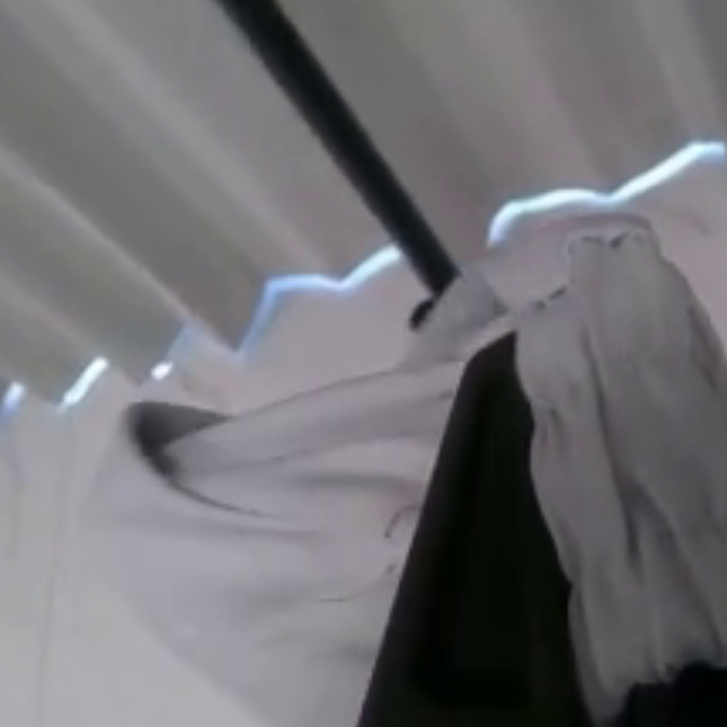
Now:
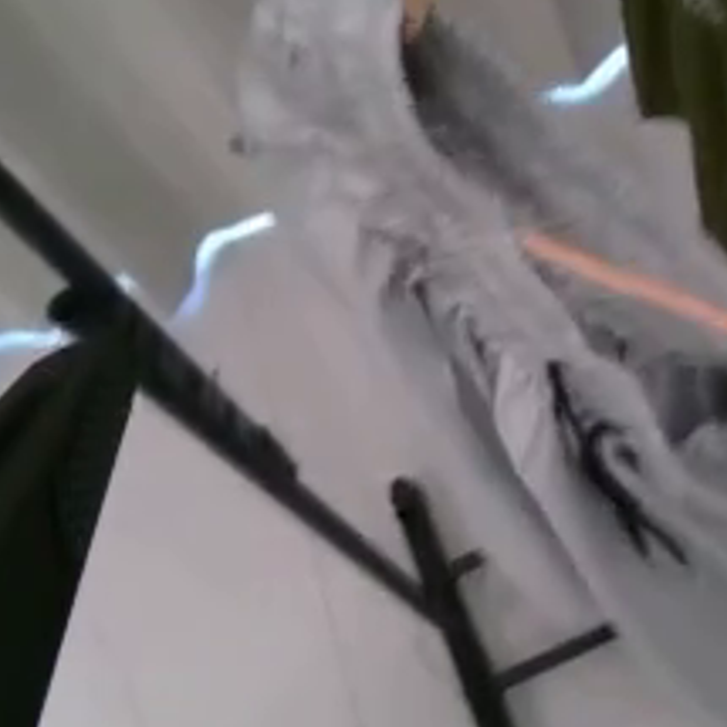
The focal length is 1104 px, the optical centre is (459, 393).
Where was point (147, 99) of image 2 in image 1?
[471, 70]
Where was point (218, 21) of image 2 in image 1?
[554, 1]
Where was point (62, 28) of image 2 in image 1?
out of view
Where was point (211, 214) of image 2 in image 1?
[513, 185]
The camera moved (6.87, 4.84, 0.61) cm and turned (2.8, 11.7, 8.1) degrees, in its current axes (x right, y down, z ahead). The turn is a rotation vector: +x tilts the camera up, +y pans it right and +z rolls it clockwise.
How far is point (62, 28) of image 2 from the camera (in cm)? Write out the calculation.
Same point in image 1: out of view, so can't triangulate
Depth ≈ 124.4 cm
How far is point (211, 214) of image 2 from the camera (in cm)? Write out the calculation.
Same point in image 1: (513, 185)
Lens distortion: small
With the camera's turn undone = (513, 185) rotated by (-2.8, -11.7, -8.1) degrees = (261, 248)
Disparity in x = 261 − 211 = 50 px
Pixels from centre = 261 − 459 = -198 px
Depth = (focal length × move right − pixels from centre × move ahead) / disparity = (1104 × 6.87 − (-198) × 0.61) / 50 = (7584.48 − (-120.78)) / 50 = 7705.26 / 50 = 154.1 cm
